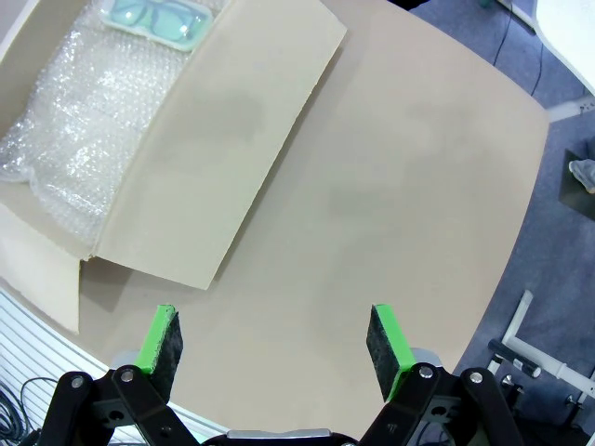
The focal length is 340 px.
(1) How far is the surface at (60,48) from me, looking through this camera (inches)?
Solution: 12.9 inches
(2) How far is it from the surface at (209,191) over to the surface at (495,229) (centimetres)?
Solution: 35.5 centimetres
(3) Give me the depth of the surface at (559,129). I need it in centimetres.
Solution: 132.6 centimetres
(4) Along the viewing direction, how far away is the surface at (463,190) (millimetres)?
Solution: 385 millimetres
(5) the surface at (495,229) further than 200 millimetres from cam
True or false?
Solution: true
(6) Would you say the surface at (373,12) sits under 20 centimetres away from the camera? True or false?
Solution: false
